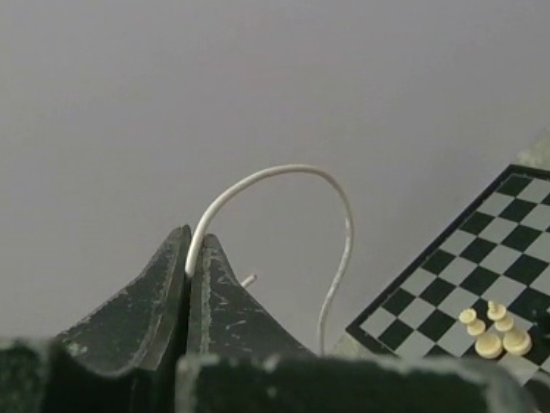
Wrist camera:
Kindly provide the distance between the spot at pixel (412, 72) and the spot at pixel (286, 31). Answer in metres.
Around 0.184 metres
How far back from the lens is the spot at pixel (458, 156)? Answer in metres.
Around 0.799 metres
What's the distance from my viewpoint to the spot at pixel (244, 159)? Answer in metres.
Around 0.677 metres
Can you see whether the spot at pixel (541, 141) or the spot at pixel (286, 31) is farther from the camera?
The spot at pixel (541, 141)
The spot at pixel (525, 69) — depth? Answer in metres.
Around 0.817 metres
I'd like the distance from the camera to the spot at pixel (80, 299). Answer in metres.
Around 0.632 metres
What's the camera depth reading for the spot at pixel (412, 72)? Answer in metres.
Around 0.745 metres
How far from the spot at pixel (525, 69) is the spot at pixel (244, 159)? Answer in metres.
Around 0.427 metres
